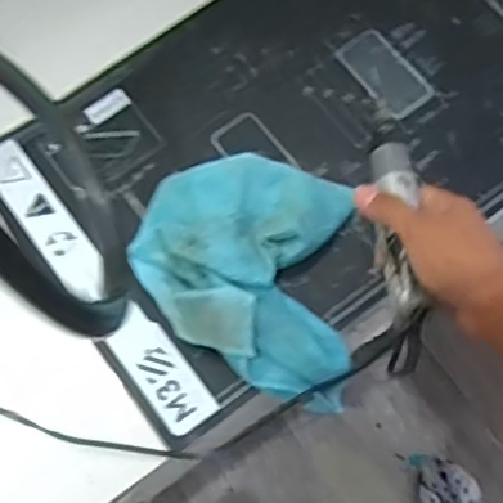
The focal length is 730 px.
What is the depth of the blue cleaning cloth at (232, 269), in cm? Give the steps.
Edges: (255, 153), (255, 387)
True span ≈ 19.7 cm
Apparent span = 387 - 153 = 234 px
Depth = focal length · true span / apparent span = 730 · 19.7 / 234 = 61.5 cm
